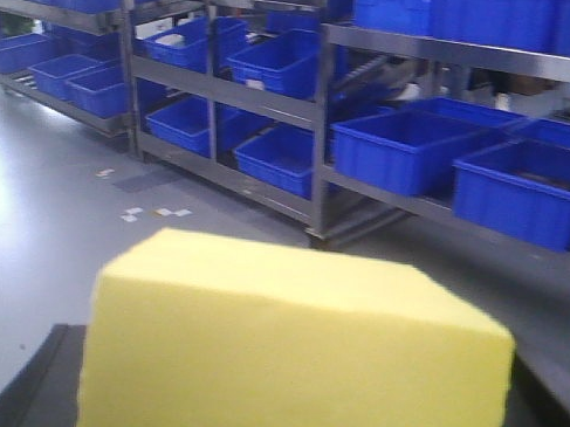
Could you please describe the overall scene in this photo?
A pale yellow block-shaped object fills much of the lower part of the view, with dark shapes on either side of it that look like gripper fingers. Behind it, metal shelving units holding open containers stand on a smooth grey floor.

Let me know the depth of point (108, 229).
241 centimetres

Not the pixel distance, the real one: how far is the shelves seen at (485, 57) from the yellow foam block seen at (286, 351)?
167 centimetres

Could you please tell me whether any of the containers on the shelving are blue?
Yes, there are blue containers on the shelving.

